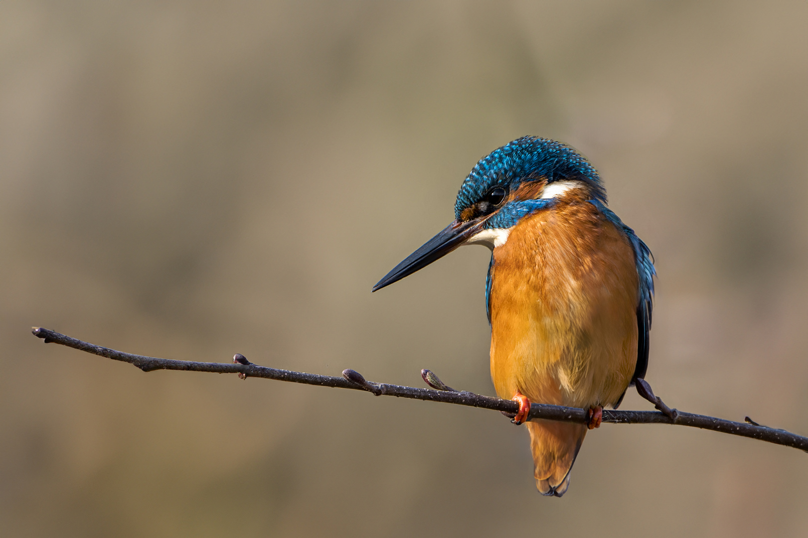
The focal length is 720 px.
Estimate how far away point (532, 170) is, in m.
0.269
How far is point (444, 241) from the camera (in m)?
0.259
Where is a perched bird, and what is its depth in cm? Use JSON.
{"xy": [553, 289], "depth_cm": 23.7}
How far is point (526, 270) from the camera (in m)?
0.246
